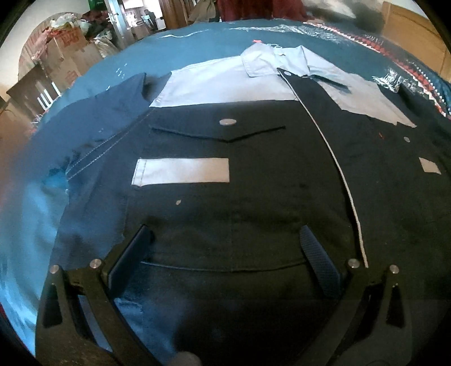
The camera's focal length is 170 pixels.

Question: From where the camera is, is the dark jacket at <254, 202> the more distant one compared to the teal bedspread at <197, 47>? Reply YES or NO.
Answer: NO.

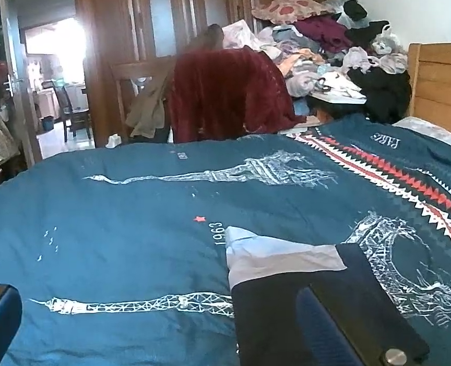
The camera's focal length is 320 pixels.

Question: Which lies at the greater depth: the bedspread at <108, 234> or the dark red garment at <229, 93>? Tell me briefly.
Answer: Probably the dark red garment.

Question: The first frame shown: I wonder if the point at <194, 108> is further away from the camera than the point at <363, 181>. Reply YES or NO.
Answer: YES.

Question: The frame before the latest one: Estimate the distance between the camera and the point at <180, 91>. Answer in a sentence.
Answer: Its depth is about 191 mm.

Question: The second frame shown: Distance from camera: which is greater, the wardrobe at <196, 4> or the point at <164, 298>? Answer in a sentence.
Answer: The wardrobe at <196, 4>, it's more distant.

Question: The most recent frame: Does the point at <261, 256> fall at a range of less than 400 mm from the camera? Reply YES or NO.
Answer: NO.

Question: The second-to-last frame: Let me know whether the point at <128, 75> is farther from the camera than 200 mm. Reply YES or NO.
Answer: YES.

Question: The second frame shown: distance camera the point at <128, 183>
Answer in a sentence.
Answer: The depth is 889 mm.

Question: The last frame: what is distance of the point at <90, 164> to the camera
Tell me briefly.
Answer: 1086 mm.

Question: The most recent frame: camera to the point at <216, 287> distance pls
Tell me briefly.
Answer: Close to 539 mm.

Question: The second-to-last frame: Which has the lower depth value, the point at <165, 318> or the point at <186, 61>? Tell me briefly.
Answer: The point at <165, 318>, it seems.

